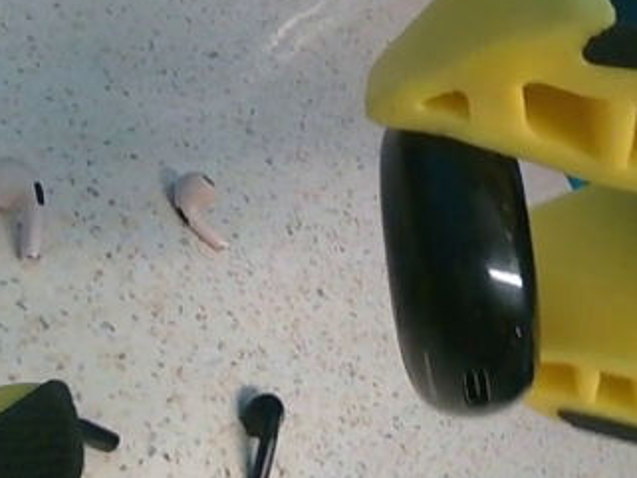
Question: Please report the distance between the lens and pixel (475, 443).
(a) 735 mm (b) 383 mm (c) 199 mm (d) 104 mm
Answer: (b) 383 mm

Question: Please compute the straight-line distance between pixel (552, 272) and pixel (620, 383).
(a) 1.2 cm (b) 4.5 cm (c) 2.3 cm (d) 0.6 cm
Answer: (c) 2.3 cm

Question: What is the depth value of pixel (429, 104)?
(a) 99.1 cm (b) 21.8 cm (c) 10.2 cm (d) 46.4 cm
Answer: (c) 10.2 cm

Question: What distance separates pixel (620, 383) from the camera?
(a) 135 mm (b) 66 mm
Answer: (a) 135 mm

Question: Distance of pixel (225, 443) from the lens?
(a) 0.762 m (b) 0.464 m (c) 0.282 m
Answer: (c) 0.282 m

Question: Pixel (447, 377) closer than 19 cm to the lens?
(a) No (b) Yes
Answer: (b) Yes

